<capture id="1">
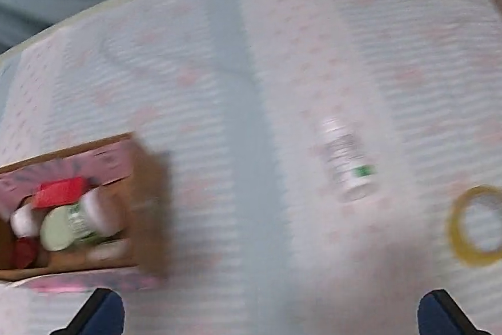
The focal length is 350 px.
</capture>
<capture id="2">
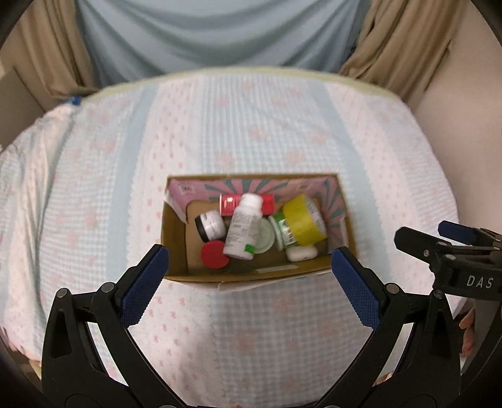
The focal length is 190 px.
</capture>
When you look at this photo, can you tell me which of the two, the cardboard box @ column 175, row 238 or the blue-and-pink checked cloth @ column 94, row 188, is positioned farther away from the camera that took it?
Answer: The blue-and-pink checked cloth.
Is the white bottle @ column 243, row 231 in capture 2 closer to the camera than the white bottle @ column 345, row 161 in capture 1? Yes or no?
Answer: Yes.
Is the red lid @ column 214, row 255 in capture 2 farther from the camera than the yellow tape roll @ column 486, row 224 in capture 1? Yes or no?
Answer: No.
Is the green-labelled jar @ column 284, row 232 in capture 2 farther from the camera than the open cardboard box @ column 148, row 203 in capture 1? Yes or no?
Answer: No.
